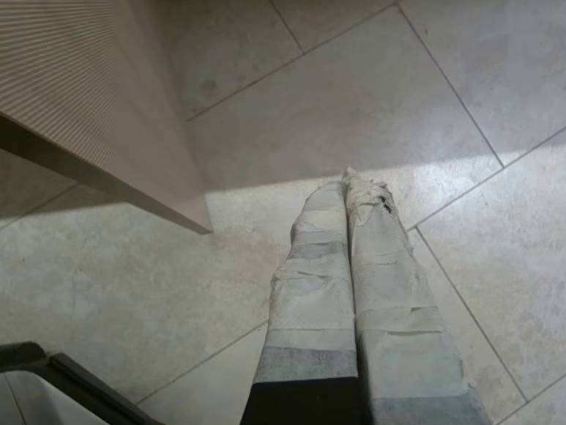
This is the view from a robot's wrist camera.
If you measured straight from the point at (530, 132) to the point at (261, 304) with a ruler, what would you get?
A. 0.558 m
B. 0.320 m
A
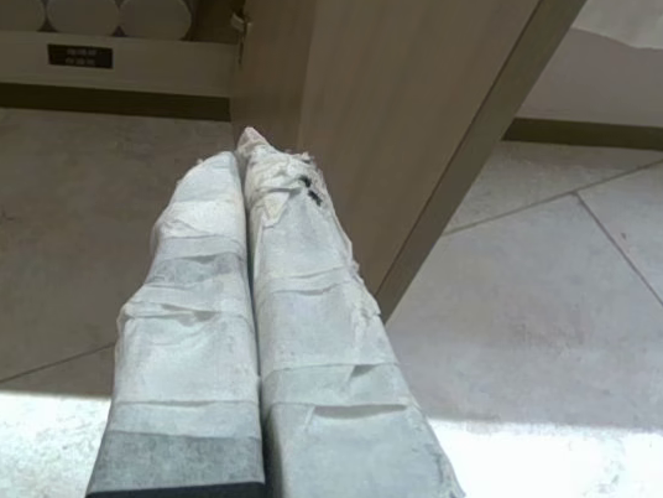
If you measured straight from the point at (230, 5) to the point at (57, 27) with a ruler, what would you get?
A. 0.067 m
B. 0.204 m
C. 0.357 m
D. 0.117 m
B
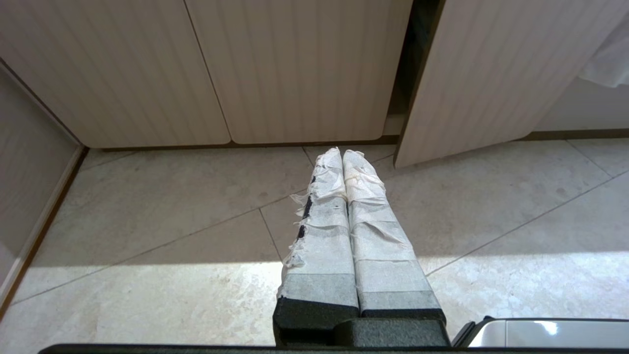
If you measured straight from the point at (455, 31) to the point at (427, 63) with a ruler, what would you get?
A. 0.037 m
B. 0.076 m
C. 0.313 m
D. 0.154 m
B
